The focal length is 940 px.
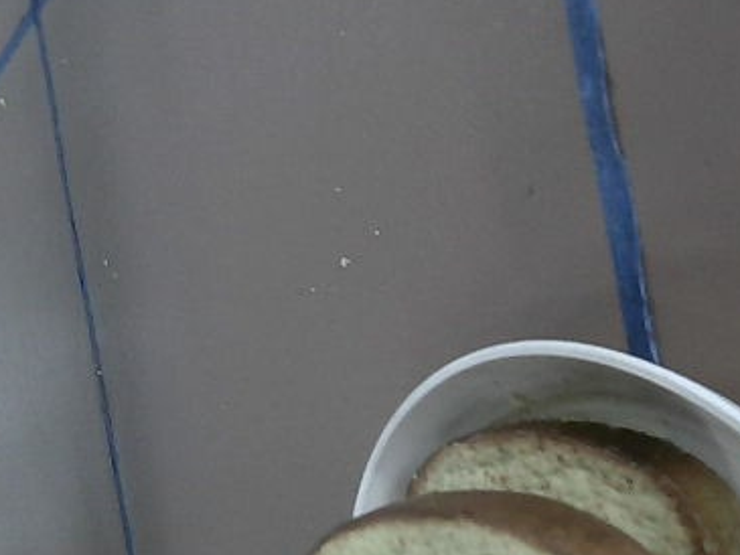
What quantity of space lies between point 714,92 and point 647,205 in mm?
30

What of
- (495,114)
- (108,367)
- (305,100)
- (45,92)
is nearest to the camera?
(495,114)

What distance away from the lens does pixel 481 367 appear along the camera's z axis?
222 millimetres

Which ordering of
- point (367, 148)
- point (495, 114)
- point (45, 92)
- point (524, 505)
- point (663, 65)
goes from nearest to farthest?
point (524, 505) → point (663, 65) → point (495, 114) → point (367, 148) → point (45, 92)

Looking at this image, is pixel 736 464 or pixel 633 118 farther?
pixel 633 118

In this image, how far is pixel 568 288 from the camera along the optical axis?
0.234 metres

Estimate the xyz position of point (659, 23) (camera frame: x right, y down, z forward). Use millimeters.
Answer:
(64, -56, 204)

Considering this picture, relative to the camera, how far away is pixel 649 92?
0.208 metres

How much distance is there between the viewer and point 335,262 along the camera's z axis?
12.82 inches

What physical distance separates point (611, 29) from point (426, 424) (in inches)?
4.28

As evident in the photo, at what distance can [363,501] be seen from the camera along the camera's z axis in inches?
10.49

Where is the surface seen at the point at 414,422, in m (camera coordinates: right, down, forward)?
(0.012, 0.038, 0.247)

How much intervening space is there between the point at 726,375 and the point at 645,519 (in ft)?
0.121

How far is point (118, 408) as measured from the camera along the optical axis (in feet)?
1.721

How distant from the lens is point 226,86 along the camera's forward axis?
381 mm

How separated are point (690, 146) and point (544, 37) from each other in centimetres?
5.3

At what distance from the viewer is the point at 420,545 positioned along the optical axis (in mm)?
178

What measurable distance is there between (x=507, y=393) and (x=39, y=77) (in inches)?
17.42

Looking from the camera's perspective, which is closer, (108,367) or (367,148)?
(367,148)

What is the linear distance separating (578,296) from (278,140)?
156 mm

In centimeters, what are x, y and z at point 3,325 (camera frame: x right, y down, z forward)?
(-26.6, 3.6, 71.8)

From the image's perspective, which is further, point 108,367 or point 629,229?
point 108,367

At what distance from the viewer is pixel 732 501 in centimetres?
18.6
